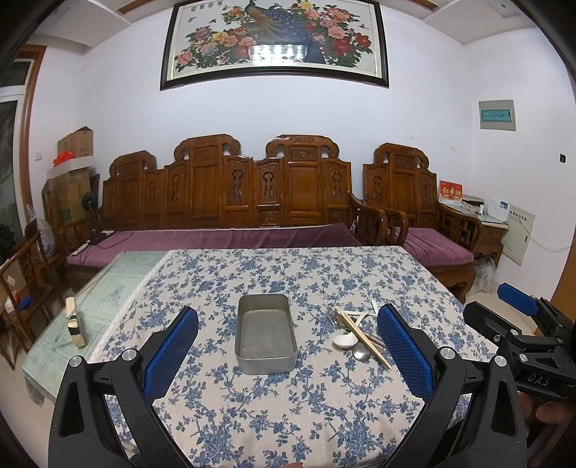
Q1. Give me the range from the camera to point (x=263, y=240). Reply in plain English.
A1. From the lens, point (x=263, y=240) is about 51.1 inches away.

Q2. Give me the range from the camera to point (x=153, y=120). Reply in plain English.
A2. From the lens, point (x=153, y=120) is about 52.3 inches away.

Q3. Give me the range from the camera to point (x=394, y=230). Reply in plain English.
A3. From the lens, point (x=394, y=230) is about 45.0 inches away.

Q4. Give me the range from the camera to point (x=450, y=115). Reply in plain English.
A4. From the lens, point (x=450, y=115) is about 52.7 inches away.

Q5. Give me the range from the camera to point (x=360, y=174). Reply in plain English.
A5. From the lens, point (x=360, y=174) is about 61.3 inches away.

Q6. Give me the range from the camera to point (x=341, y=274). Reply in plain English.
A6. From the lens, point (x=341, y=274) is about 29.3 inches away.

